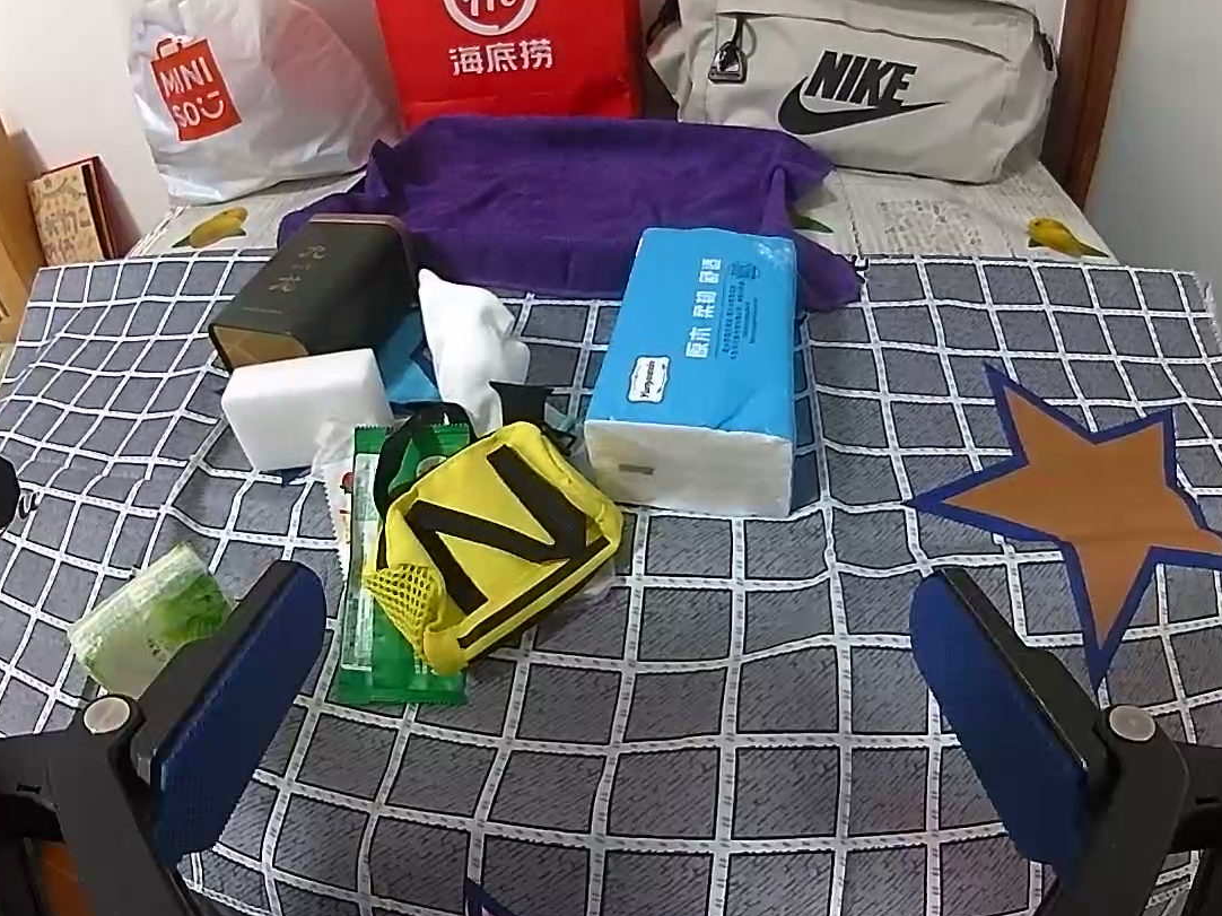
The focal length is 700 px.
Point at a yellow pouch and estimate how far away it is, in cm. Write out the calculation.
Pixel: (498, 531)
Endpoints: (432, 468), (541, 614)
Apparent size = sqrt((541 - 432)**2 + (614 - 468)**2) = 182 px
Real size ~ 7.6 cm
Distance = focal length * real size / apparent size = 700 * 7.6 / 182 = 29.2 cm
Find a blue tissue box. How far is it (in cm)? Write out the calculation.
Pixel: (692, 419)
Endpoints: (602, 364), (791, 375)
Apparent size = sqrt((791 - 602)**2 + (375 - 364)**2) = 189 px
Real size ~ 8.4 cm
Distance = focal length * real size / apparent size = 700 * 8.4 / 189 = 31.1 cm
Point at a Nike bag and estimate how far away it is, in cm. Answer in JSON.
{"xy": [893, 72], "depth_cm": 51.0}
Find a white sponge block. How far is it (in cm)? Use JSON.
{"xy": [278, 403], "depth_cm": 31.5}
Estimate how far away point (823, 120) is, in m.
0.537
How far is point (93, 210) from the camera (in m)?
0.786
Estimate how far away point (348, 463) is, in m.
0.307
